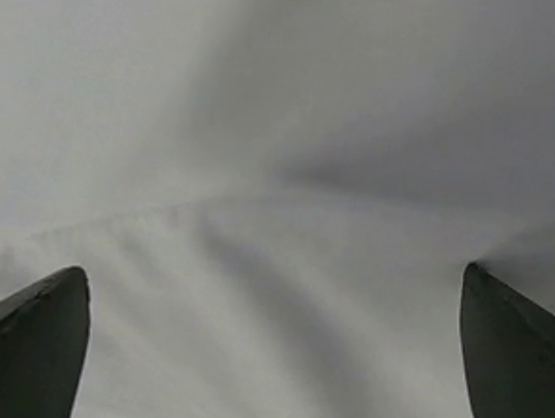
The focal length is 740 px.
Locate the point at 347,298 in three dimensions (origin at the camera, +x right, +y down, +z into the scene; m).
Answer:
(0.016, 0.021, 0.175)

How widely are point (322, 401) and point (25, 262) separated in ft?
0.319

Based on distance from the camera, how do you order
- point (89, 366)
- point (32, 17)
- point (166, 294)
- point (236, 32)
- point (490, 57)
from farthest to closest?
1. point (89, 366)
2. point (166, 294)
3. point (32, 17)
4. point (236, 32)
5. point (490, 57)

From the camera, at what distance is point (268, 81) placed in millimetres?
155

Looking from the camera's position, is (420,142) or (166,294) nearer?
(420,142)

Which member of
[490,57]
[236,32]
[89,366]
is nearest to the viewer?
[490,57]

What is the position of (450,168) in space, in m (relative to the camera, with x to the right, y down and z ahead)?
(0.035, -0.008, 0.147)

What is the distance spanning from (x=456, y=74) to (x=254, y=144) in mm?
48

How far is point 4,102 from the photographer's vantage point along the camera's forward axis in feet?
0.631

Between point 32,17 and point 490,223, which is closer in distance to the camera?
point 490,223

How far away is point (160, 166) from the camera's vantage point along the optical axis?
0.180 m

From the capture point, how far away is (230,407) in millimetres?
214

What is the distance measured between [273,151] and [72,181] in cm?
6.2

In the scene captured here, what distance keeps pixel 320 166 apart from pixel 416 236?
2.5 centimetres

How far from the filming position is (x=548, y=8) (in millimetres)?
124

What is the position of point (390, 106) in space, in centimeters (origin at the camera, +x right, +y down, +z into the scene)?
(2.2, -2.0, 14.6)

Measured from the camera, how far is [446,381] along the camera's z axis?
0.572ft

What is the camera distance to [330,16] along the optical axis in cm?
14.2

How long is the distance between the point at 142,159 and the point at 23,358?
0.247ft

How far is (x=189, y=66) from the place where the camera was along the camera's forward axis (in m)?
0.162

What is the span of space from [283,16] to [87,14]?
0.049 metres

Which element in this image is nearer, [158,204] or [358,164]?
[358,164]

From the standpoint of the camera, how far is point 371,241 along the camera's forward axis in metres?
0.164
